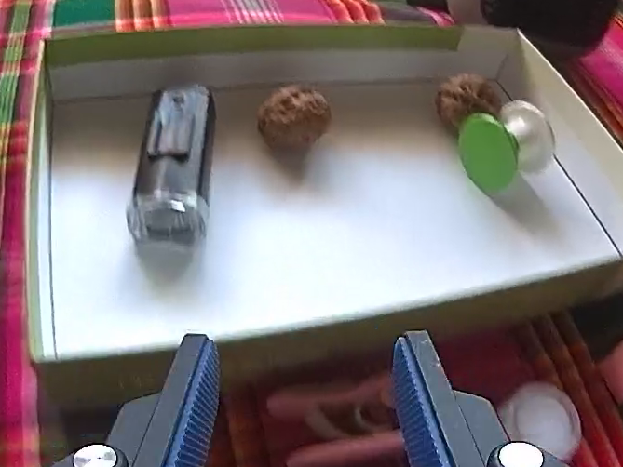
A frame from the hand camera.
(1) Could a parallel gripper set to 1.9 centimeters close around the wrinkled brown walnut at pixel (295, 113)? (yes/no)
Solution: no
(2) Estimate depth: the wrinkled brown walnut at pixel (295, 113). Answer in a sentence.
Solution: I'd estimate 22.7 centimeters.
(3) I need the actual distance from the box at pixel (358, 244) to the wrinkled brown walnut at pixel (295, 113), not the on-screen one. Tell me briefly.
Solution: About 5.7 centimeters, straight-line.
